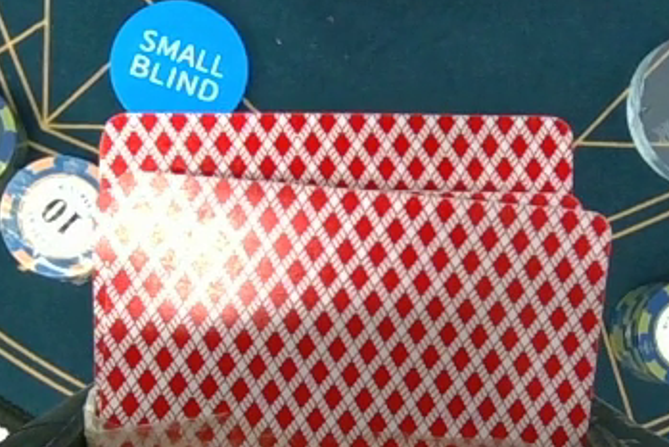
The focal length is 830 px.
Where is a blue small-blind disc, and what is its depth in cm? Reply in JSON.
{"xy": [177, 60], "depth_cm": 30.4}
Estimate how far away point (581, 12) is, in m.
0.330
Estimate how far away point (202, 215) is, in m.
0.105
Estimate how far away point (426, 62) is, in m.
0.322
